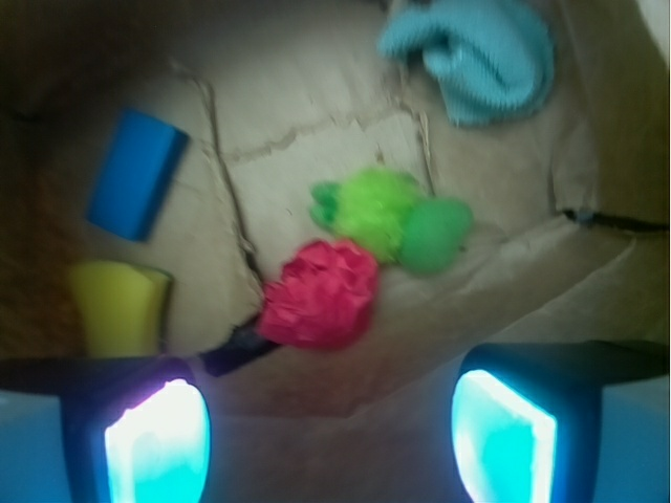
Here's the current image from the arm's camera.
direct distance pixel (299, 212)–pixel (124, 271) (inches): 4
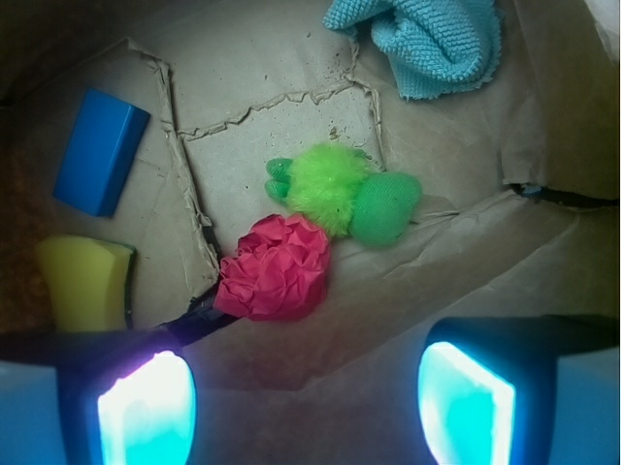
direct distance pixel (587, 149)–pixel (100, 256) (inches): 9
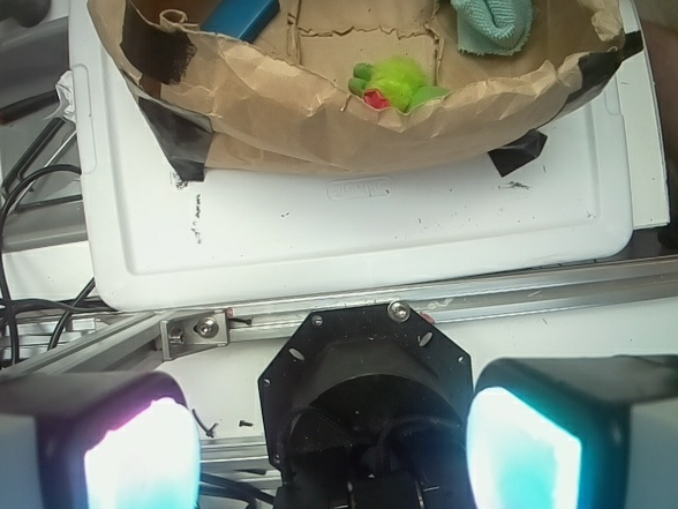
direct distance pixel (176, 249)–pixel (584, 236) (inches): 12
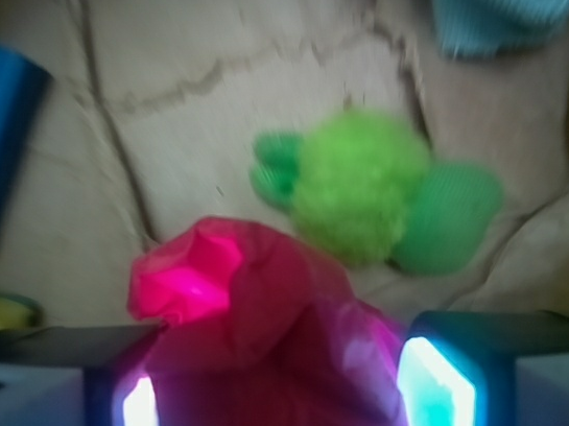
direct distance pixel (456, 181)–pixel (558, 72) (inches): 3
